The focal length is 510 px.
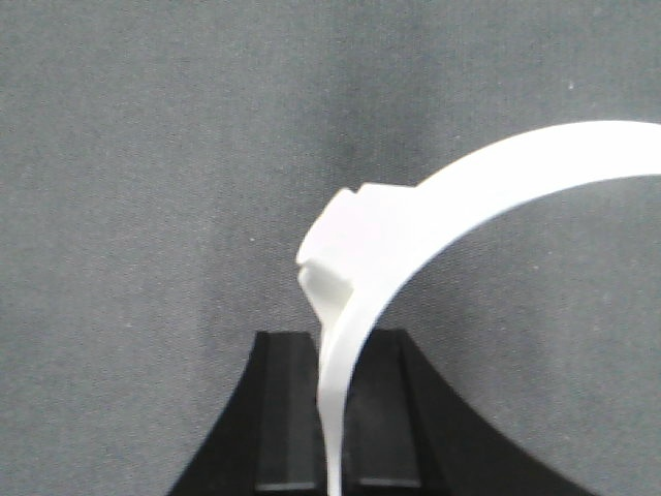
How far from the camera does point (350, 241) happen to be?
93 millimetres

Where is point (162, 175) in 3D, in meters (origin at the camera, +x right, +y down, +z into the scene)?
(-0.105, -0.035, 0.322)

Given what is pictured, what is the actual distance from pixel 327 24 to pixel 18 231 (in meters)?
0.237

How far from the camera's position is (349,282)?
92mm

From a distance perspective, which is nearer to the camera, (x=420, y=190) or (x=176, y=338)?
(x=420, y=190)

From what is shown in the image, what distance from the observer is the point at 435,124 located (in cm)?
30.5

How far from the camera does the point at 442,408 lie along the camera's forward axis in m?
0.083

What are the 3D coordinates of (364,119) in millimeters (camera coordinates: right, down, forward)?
(21, -68, 311)

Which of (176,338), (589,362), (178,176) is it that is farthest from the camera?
(178,176)

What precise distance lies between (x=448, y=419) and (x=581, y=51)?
288 millimetres

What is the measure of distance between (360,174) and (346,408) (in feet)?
0.734

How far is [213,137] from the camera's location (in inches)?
12.71

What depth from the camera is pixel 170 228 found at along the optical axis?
0.314m

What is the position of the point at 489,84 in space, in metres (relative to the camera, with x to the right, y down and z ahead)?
(0.094, -0.087, 0.305)

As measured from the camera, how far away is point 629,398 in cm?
26.2

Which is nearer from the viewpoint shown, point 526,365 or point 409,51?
point 526,365

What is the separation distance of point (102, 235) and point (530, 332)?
258 mm

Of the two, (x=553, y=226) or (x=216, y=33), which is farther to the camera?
(x=216, y=33)

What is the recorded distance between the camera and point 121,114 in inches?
13.20

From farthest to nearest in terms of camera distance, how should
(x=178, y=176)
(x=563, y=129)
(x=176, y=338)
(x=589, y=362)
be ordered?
(x=178, y=176) > (x=176, y=338) > (x=589, y=362) > (x=563, y=129)

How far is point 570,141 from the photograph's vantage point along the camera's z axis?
92 millimetres

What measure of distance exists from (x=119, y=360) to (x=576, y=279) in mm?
262

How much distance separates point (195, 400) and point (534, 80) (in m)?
0.269
